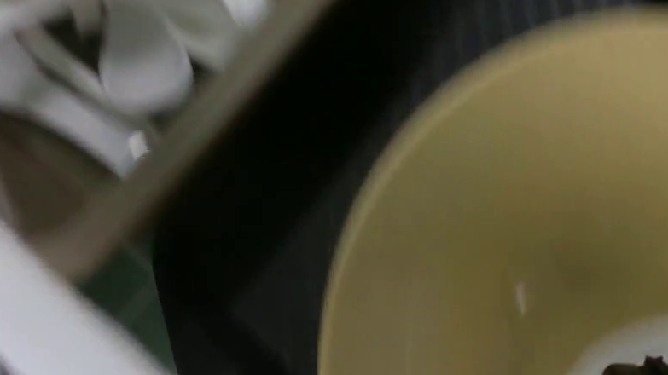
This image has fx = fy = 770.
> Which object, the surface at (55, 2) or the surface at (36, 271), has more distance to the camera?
Farther: the surface at (55, 2)
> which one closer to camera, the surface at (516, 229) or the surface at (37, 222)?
Going with the surface at (516, 229).
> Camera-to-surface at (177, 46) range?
Estimated at 34.6 centimeters.
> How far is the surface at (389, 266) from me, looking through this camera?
I'd estimate 25.7 centimeters.
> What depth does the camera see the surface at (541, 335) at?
I'd say 29.8 centimeters.
